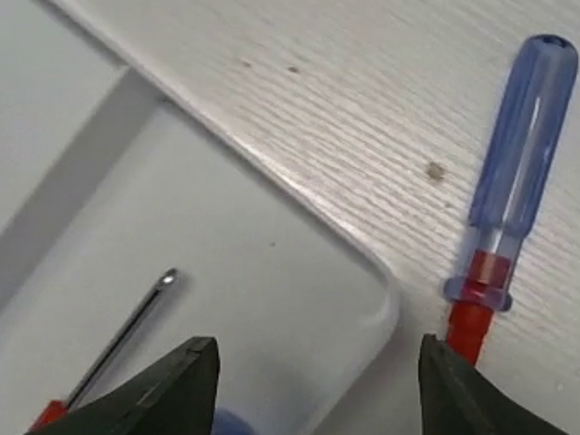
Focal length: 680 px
Are the camera and the spot at <121, 177> separated by more than 0.3 meters? Answer in JSON.
=> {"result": false}
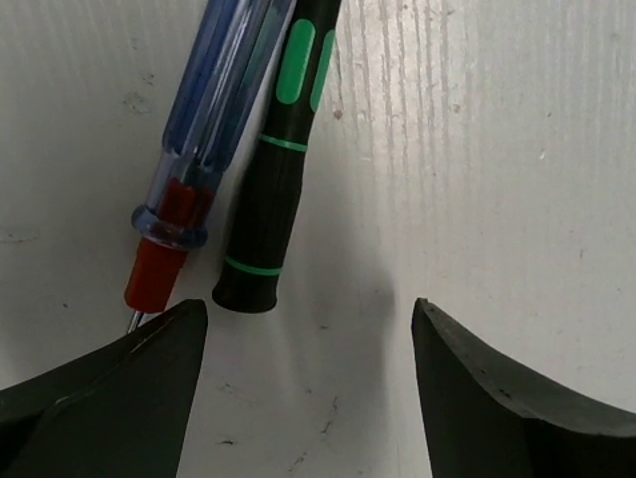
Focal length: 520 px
Are the camera and the spot at <203, 152> separated by more than 0.2 meters? Answer in JSON.
=> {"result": false}
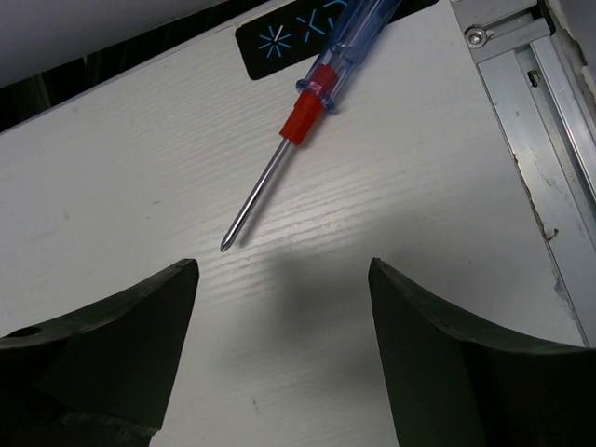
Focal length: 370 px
Are the camera and the spot at <466, 83> separated by more than 0.1 meters? Answer in JSON.
=> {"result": true}
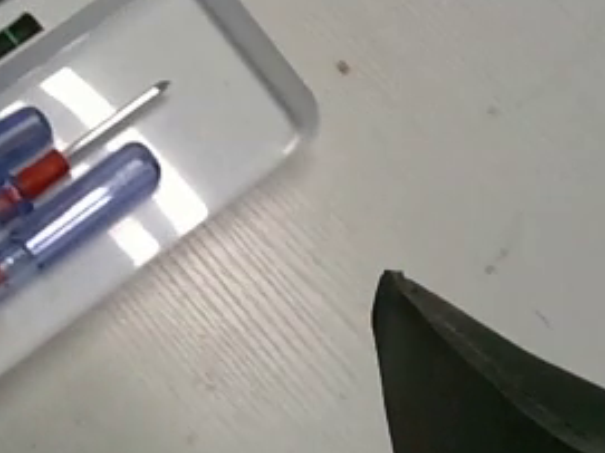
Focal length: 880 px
Are the camera and the spot at <318, 47> separated by more than 0.18 meters? Answer in JSON.
=> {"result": true}
